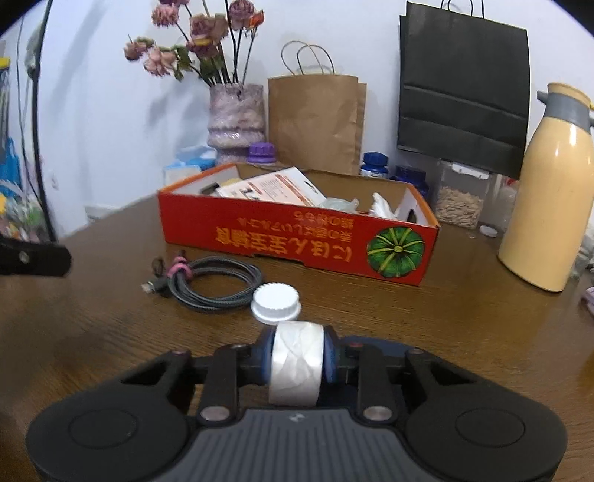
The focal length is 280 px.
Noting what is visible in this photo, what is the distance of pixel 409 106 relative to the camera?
16.17 inches

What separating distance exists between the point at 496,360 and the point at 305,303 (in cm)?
18.8

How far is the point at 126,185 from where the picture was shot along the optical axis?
871 mm

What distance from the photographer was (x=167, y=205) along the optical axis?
1.019ft

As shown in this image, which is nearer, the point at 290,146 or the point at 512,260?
the point at 512,260

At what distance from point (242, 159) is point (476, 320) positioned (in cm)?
54.8

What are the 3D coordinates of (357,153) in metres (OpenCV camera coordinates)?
(0.129, -0.248, 0.553)

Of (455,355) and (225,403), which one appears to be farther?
(455,355)

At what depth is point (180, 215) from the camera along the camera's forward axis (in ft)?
1.027

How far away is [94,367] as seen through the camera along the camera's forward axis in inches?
6.30

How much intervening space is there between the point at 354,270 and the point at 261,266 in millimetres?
103

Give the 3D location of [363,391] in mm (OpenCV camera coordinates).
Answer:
(17, 33, 67)

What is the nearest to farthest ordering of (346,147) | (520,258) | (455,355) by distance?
(455,355), (520,258), (346,147)

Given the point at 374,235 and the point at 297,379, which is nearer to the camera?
the point at 297,379

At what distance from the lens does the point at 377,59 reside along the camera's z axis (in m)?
0.466

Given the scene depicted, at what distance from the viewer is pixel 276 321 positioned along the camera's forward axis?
220mm

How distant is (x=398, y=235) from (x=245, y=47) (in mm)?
637

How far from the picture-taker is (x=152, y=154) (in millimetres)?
772

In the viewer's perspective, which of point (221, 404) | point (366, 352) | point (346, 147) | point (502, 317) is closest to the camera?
point (221, 404)

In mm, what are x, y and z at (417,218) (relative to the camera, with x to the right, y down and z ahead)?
(158, -64, 337)

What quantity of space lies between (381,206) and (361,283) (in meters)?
0.106

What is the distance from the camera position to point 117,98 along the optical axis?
0.703m

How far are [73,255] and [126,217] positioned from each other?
152 millimetres
